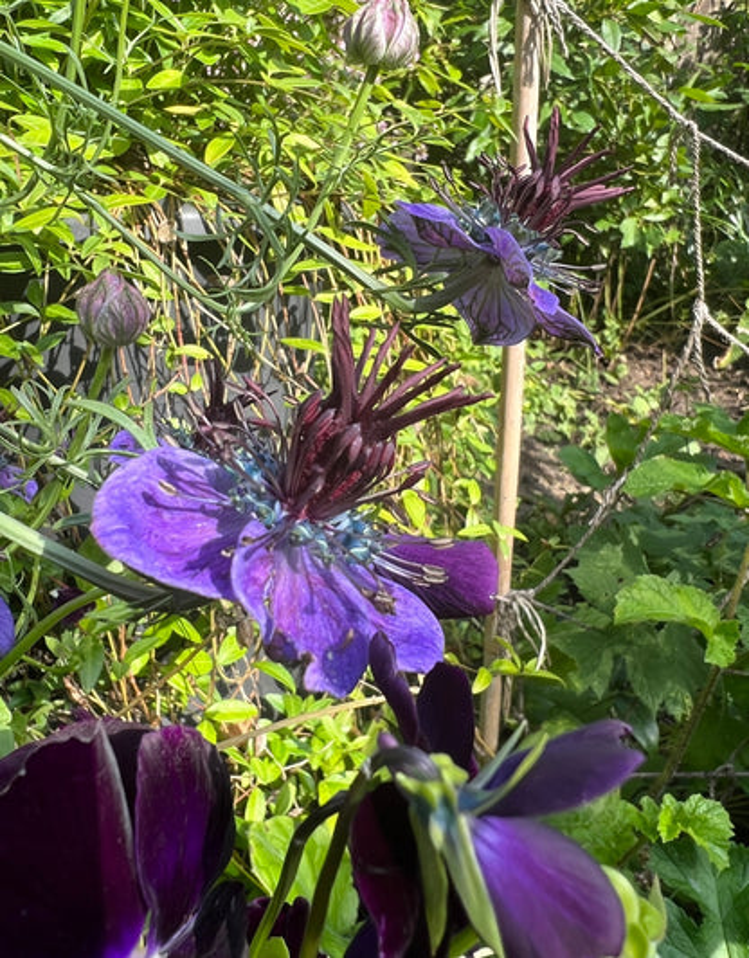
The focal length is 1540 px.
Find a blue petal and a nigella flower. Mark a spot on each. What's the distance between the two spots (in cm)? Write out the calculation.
Blue petal: at (330, 613), depth ≈ 20.5 cm
Nigella flower: at (305, 521), depth ≈ 21.9 cm
Gap across the image ≈ 1.3 cm
Depth gap = 21.9 - 20.5 = 1.4 cm
Straight-line distance = √(gap across the image² + depth gap²) = √(1.3² + 1.4²) = 1.9 cm
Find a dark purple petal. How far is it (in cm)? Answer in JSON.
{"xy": [180, 825], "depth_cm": 16.7}
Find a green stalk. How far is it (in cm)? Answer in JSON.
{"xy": [333, 168], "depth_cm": 29.5}
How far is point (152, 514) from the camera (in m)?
0.198
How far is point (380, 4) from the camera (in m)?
0.302
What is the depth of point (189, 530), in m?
0.202
